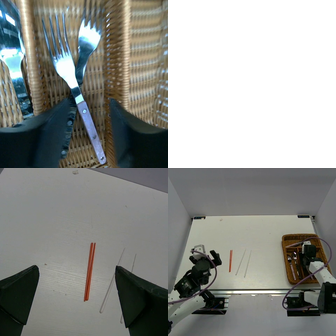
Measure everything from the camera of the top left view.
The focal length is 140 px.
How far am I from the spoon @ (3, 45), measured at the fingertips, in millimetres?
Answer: 98 millimetres
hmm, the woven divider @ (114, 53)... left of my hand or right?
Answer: Right
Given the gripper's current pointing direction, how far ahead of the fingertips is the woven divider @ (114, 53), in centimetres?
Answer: 4.6 centimetres
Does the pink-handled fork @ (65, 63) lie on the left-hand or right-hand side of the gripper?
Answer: Left
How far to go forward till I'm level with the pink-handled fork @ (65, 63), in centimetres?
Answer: 3.9 centimetres
